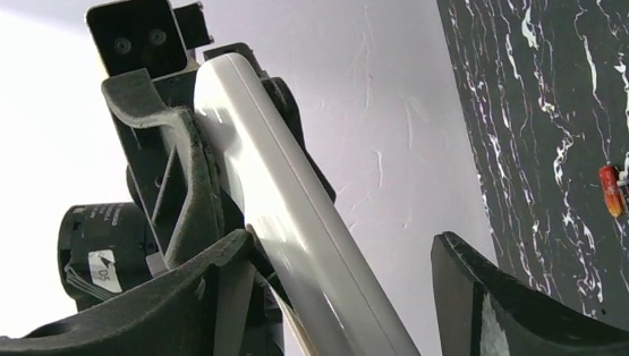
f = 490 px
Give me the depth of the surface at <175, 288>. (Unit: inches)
3.9 inches.

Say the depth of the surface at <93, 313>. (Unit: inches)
3.3 inches.

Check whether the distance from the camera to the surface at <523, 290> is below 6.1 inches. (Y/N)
Y.

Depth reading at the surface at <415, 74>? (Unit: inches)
30.3 inches.

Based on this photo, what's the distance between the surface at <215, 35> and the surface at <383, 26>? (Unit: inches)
10.3 inches.

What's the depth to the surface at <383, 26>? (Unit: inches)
30.5 inches.

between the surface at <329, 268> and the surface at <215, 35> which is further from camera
The surface at <215, 35>.

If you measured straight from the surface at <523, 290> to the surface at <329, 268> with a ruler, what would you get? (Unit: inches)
1.8 inches.

